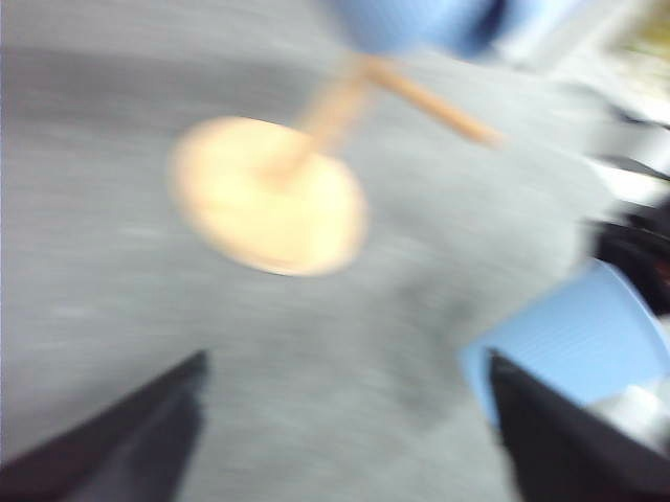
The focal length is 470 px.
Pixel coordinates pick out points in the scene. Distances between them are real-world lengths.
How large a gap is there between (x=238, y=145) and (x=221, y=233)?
9.3 cm

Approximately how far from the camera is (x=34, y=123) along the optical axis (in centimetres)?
31.6

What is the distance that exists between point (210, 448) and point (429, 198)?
1.155ft

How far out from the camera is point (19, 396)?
0.229m

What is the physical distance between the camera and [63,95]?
1.120 feet

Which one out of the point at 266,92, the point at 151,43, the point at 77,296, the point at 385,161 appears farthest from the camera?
the point at 385,161

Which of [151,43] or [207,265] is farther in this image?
[151,43]

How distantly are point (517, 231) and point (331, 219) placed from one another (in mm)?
291

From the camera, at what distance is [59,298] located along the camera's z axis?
0.264 m

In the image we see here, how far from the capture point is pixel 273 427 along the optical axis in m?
0.286

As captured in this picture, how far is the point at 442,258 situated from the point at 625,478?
0.414 metres

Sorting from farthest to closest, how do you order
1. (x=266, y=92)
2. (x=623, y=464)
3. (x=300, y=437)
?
1. (x=266, y=92)
2. (x=300, y=437)
3. (x=623, y=464)

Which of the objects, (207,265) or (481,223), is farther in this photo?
(481,223)

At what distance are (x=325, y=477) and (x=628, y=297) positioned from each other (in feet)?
0.660

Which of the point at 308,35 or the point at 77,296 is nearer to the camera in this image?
the point at 77,296

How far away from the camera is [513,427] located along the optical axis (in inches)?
3.76

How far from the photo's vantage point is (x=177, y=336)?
0.287 metres

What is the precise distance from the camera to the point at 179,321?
293 millimetres

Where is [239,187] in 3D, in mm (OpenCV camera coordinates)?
(-83, -48, 363)

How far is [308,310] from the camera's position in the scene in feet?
1.147

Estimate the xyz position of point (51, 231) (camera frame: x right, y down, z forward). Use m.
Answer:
(-0.175, -0.011, 0.283)

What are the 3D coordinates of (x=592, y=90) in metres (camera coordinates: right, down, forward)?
(0.609, -0.401, 1.198)

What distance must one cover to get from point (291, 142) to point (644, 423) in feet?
1.483
